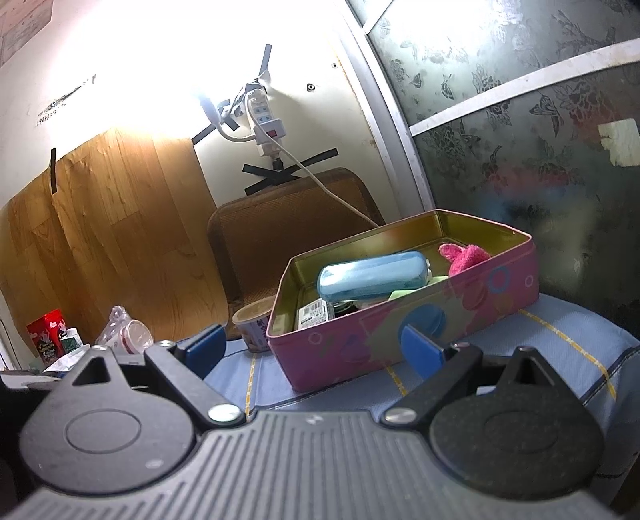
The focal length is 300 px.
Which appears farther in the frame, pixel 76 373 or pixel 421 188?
pixel 421 188

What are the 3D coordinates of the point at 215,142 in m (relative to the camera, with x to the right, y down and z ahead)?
(-0.205, -0.236, 0.545)

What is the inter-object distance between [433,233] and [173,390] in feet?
1.575

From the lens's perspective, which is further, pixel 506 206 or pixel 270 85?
pixel 270 85

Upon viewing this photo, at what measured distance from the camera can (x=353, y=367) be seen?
252mm

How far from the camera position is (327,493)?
0.036 m

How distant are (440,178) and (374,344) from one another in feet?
1.469

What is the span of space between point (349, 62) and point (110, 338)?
787mm

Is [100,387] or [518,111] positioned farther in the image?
[518,111]

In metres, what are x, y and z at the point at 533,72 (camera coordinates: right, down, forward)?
(0.277, -0.240, 0.248)

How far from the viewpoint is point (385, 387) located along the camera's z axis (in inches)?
8.89

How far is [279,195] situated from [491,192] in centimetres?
38.8

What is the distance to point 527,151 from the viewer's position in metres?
0.331

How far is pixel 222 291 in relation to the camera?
1.927 feet

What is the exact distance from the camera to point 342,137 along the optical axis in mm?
584

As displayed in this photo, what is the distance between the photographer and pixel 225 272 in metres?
0.565

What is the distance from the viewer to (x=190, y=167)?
540 mm

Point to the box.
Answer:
(396,329)
